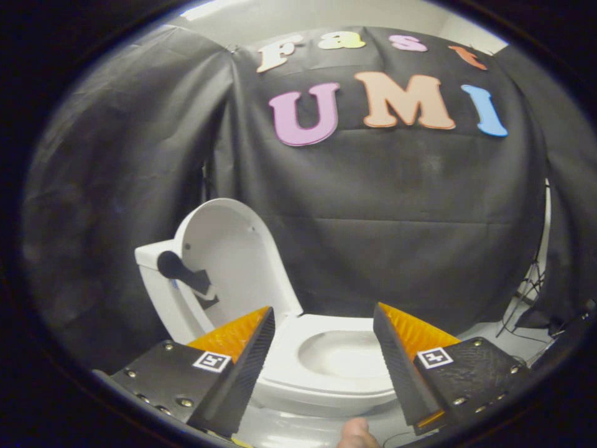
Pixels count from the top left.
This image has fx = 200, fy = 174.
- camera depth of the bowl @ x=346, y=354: 0.447 metres
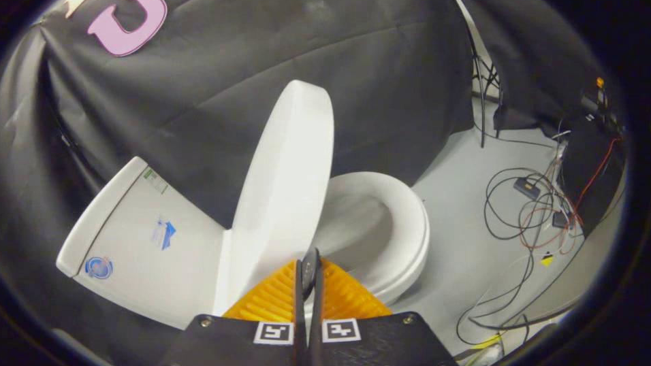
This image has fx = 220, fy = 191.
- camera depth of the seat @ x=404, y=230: 0.369 metres
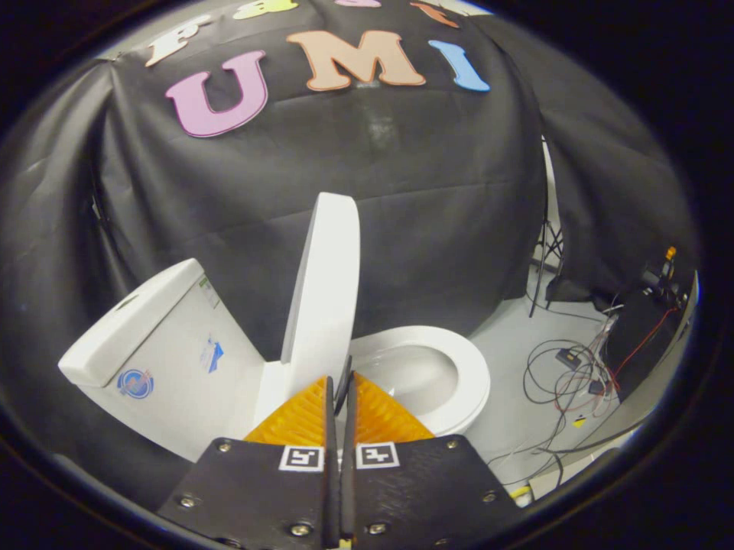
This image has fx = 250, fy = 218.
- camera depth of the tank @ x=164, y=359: 0.223 metres
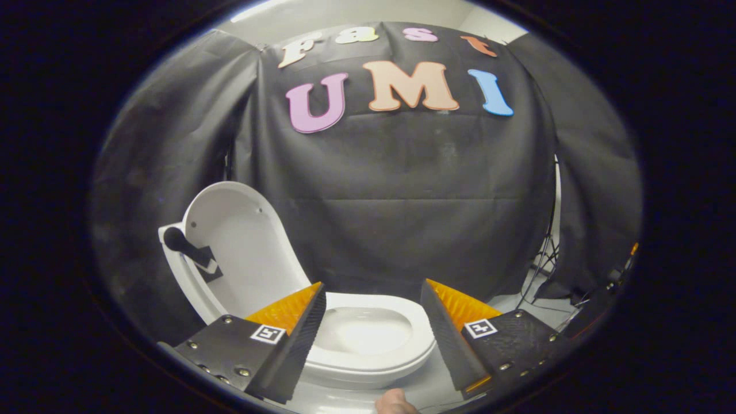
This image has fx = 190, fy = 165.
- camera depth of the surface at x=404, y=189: 0.710 metres
